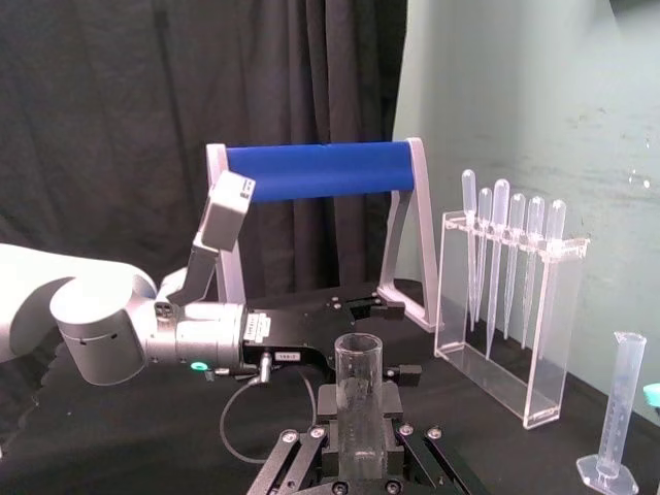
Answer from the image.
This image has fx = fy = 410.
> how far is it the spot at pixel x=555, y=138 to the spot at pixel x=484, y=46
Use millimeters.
309 mm
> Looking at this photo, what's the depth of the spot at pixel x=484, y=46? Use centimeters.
94.1 cm
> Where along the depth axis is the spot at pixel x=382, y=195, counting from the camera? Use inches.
35.8 in
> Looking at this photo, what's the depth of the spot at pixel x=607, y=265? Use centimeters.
72.2 cm
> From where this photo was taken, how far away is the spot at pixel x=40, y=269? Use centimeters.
35.6 cm
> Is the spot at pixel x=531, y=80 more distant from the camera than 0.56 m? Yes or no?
yes
